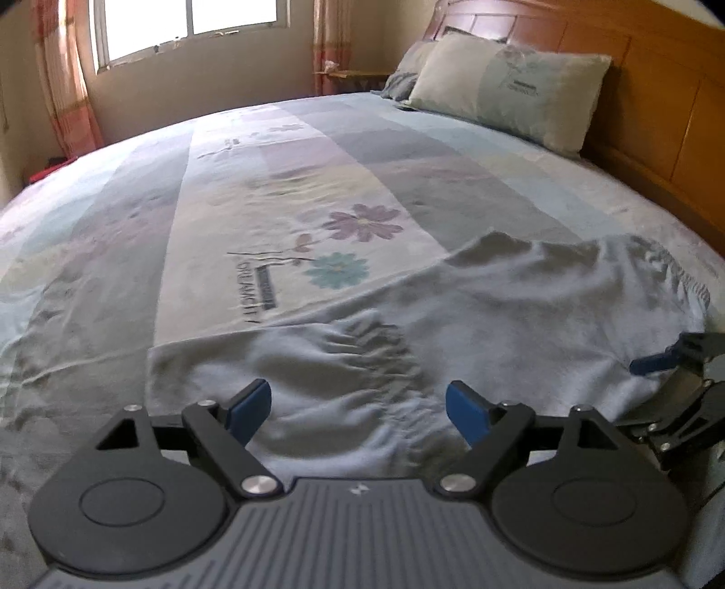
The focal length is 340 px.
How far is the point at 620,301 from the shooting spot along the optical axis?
1.077 feet

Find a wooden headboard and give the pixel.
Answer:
[656,104]

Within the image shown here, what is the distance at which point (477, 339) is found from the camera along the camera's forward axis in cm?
28.9

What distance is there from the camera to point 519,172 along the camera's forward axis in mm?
608

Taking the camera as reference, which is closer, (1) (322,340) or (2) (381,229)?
(1) (322,340)

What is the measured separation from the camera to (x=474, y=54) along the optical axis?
808 millimetres

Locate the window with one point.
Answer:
(181,27)

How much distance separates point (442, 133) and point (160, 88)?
2.00m

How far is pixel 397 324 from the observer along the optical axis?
30.3 centimetres

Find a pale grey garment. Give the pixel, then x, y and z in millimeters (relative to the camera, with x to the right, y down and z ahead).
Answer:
(520, 317), at (159, 10, 307)

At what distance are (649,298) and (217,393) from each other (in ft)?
1.70

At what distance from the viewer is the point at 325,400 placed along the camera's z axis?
0.23m

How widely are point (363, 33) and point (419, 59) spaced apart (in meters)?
1.06

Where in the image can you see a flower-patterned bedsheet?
[271, 181]

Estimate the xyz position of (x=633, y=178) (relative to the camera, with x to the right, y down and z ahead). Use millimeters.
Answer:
(738, -347, 636)

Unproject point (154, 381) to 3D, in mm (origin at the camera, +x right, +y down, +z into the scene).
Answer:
(-171, 62, 241)

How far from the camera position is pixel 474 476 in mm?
62

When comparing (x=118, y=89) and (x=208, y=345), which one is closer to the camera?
(x=208, y=345)

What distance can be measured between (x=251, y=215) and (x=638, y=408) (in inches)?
20.71

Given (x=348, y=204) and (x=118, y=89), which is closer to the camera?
(x=348, y=204)

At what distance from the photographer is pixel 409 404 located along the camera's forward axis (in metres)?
0.22
